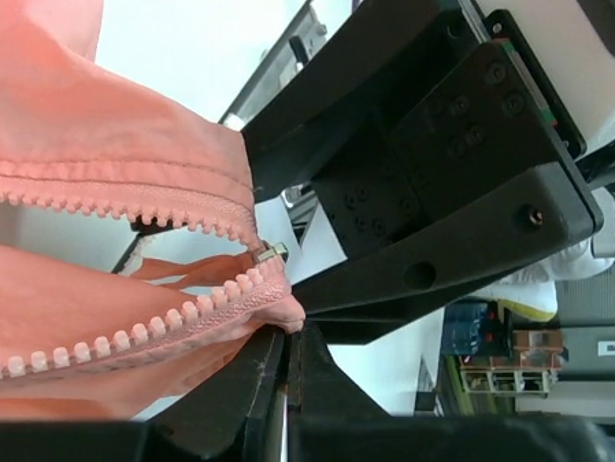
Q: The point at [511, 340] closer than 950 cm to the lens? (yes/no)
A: yes
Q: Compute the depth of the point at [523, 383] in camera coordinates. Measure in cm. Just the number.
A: 530.6
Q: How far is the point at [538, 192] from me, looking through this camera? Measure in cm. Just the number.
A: 13.5
